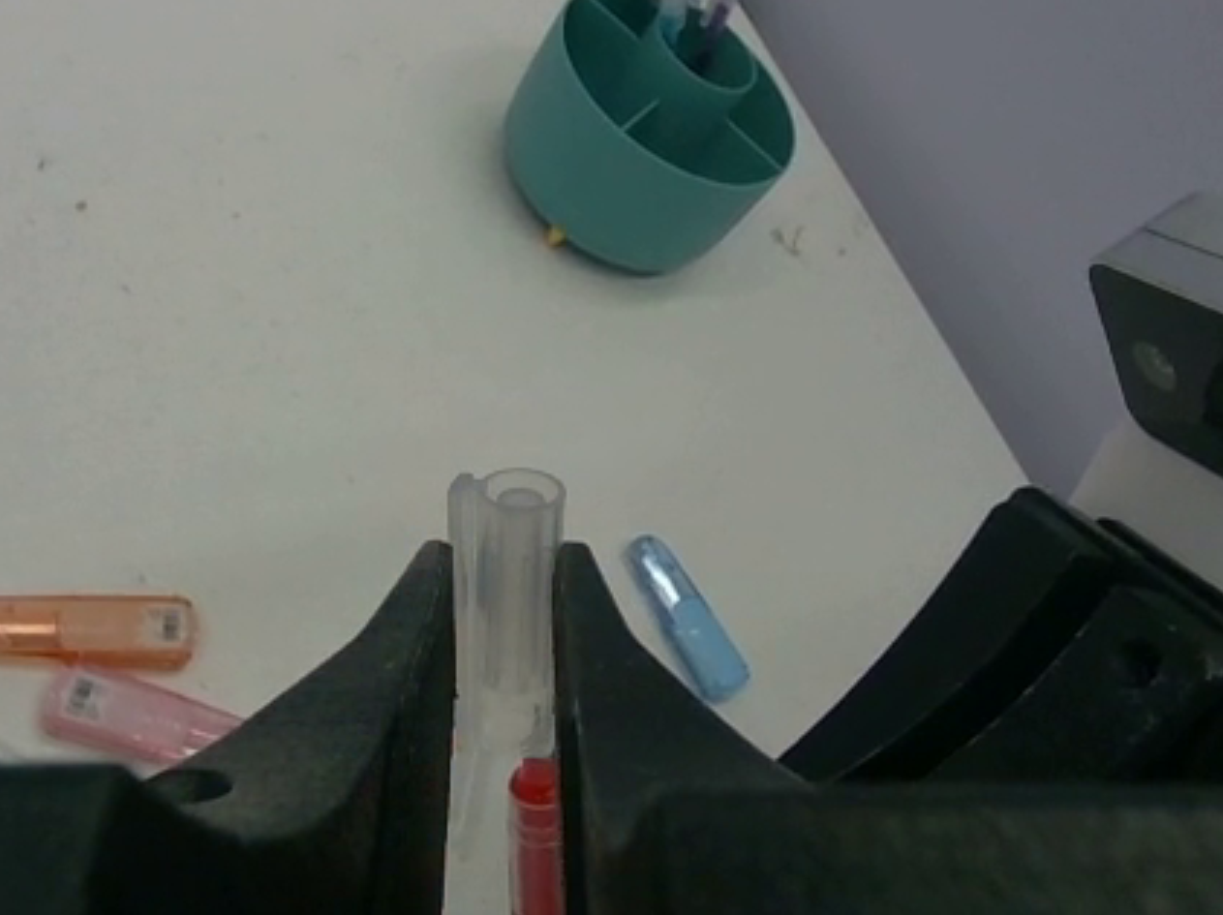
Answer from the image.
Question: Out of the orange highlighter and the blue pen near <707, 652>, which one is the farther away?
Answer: the blue pen

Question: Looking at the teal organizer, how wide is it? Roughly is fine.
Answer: 14 cm

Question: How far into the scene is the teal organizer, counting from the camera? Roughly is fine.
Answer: 56 cm

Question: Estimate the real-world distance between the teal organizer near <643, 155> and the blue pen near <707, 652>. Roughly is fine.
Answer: 24 cm

